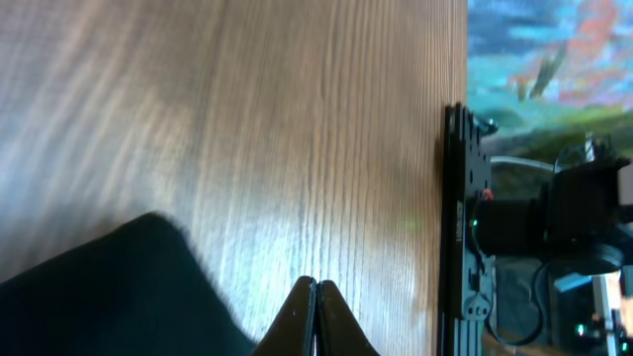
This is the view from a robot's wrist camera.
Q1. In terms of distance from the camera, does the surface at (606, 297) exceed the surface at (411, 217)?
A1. Yes

